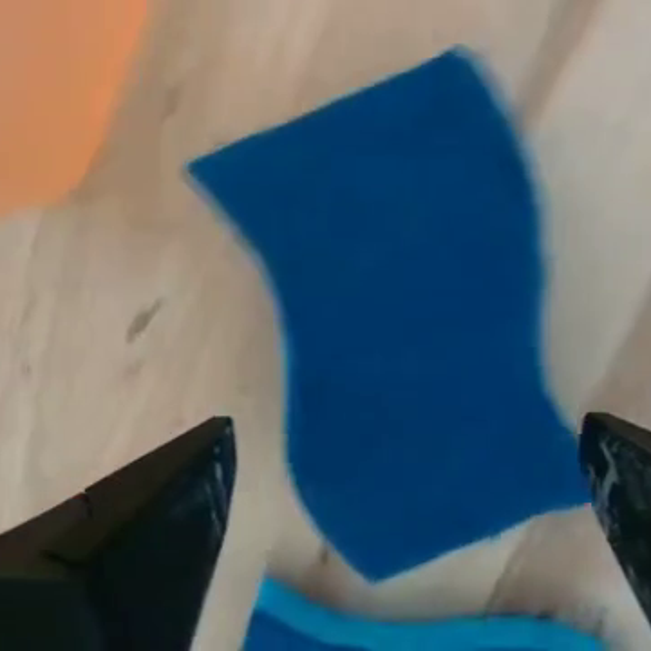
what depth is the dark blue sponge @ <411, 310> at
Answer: Looks like 14.4 cm.
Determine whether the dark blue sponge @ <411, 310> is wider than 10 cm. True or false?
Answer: false
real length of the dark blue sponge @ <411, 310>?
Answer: Roughly 11.6 cm at its longest.
